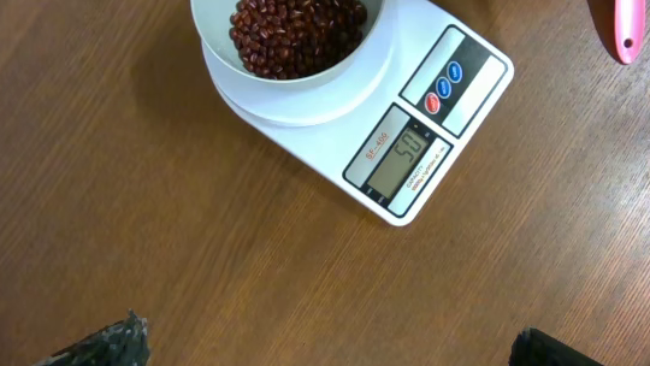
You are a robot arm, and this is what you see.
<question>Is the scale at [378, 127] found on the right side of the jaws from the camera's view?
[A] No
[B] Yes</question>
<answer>[B] Yes</answer>
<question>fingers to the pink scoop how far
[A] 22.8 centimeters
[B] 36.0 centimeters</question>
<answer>[B] 36.0 centimeters</answer>
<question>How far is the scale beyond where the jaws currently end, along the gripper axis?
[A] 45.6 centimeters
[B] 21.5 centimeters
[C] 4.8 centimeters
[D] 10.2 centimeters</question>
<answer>[B] 21.5 centimeters</answer>
